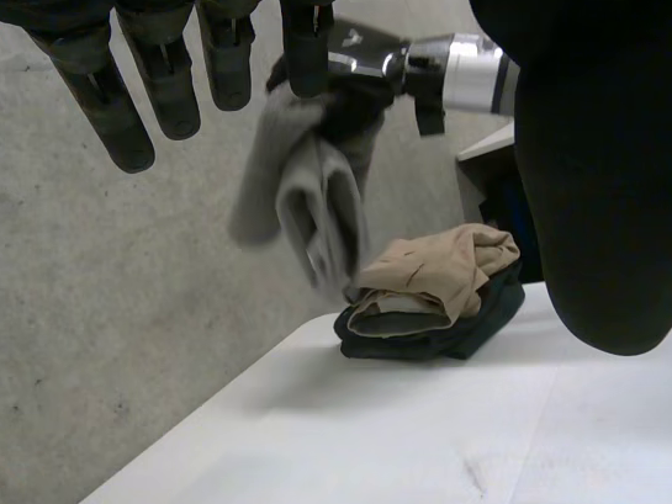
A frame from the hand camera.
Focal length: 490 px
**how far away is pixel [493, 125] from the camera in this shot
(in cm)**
Somewhere near 216.3 centimetres.

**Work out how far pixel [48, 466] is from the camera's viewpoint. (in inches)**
Roughly 23.5 inches.

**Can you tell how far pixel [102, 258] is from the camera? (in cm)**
The camera is 70.5 centimetres from pixel [102, 258].

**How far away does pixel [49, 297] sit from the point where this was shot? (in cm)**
Close to 63.7 centimetres.

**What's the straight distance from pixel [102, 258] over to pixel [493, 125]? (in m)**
That's roughly 1.876 metres.

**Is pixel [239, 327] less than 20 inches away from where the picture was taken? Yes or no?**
no

